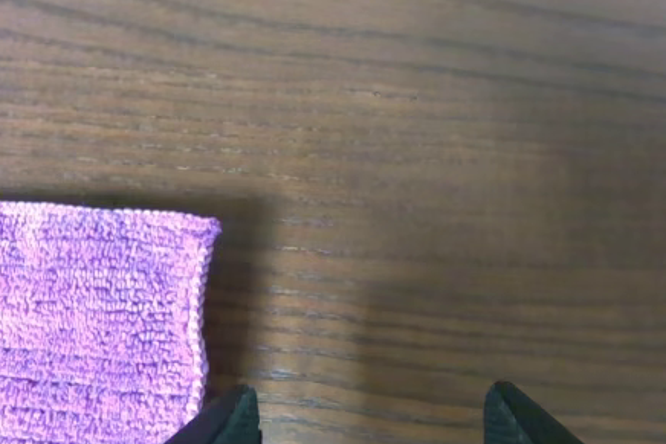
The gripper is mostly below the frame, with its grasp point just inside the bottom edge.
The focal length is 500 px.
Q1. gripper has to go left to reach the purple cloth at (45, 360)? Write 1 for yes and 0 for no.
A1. 1

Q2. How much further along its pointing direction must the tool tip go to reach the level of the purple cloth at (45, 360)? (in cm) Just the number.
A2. 3.8

